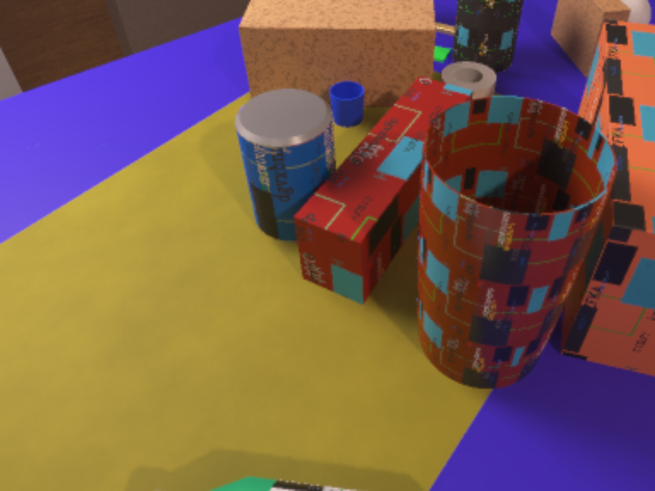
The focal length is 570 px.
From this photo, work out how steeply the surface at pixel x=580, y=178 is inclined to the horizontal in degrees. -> 90
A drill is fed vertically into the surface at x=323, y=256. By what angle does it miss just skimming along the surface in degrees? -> 0
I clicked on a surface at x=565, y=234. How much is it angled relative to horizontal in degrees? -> 90
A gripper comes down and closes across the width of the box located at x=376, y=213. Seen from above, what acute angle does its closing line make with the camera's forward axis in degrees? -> 59
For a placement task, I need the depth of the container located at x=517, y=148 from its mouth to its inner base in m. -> 0.166
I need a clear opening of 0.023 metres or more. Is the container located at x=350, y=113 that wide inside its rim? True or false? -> True.
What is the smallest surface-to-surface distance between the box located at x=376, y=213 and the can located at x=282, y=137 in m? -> 0.007
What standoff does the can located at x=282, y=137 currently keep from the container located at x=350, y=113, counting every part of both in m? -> 0.097
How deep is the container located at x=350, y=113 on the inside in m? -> 0.029
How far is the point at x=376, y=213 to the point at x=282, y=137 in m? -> 0.087
